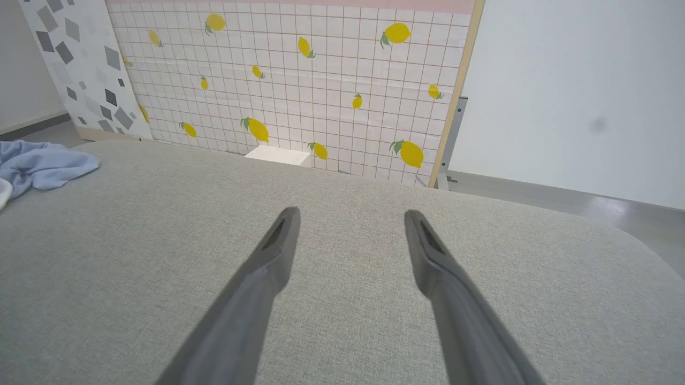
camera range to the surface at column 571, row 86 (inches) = 33
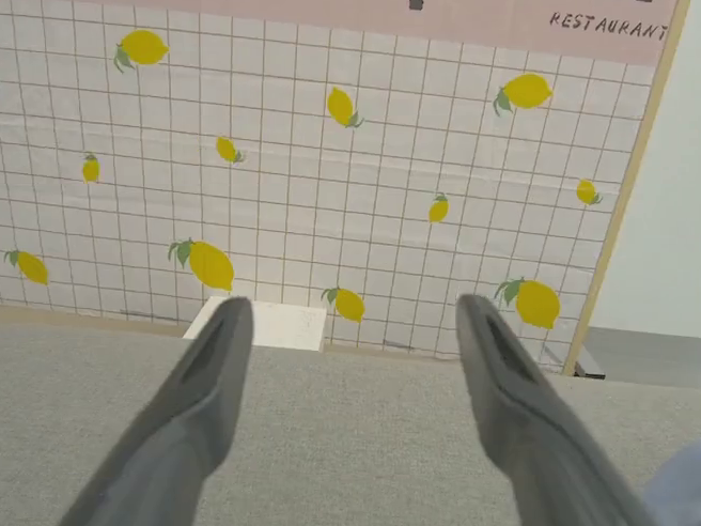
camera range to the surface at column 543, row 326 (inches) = 38
